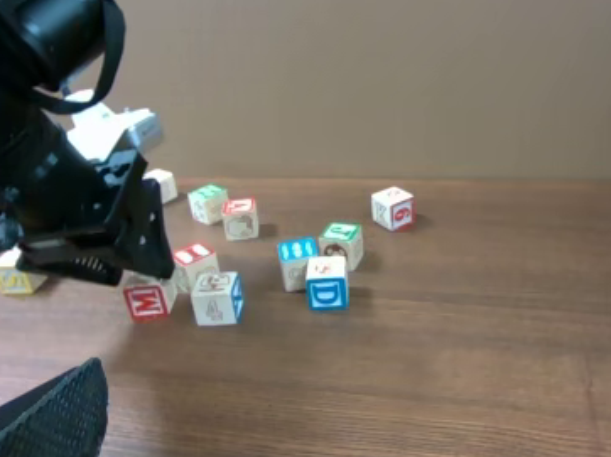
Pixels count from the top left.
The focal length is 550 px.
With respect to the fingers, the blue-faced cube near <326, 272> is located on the left.
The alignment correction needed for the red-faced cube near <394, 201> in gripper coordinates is 18 mm right and 148 mm down.
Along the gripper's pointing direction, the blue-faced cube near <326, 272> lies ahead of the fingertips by 276 mm.
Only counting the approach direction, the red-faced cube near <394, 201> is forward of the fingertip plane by 391 mm.
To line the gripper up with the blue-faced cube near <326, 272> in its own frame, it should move 35 mm left and 152 mm down.
